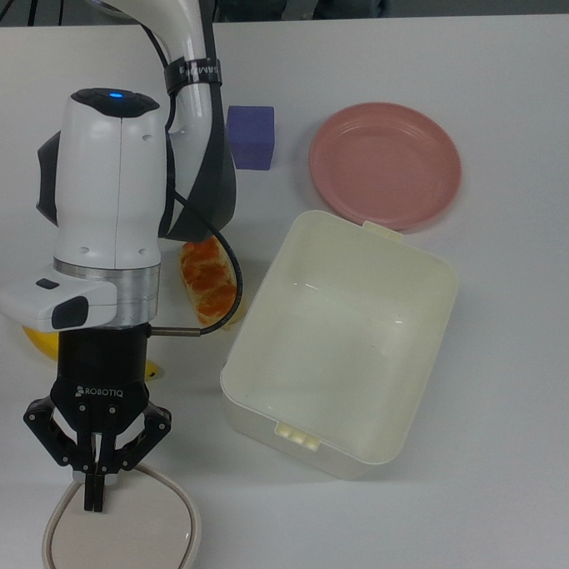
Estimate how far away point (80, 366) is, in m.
0.601
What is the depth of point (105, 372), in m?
0.600
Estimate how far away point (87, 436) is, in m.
0.636
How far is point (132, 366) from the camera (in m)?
0.611
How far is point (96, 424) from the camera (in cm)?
63.9
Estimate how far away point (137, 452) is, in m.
0.645
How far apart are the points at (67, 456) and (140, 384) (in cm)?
9.2
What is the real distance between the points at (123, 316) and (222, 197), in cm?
15.6
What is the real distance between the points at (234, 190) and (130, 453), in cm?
25.3
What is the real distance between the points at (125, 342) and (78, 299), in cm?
6.2
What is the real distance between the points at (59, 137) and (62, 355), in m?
0.186
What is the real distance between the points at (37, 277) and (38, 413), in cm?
12.7
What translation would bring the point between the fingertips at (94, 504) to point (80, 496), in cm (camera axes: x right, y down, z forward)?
-1.1, -0.9, -1.0
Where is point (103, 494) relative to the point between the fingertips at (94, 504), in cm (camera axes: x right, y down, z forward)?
1.0, -1.2, -1.0
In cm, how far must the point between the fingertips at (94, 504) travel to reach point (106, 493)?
2.0
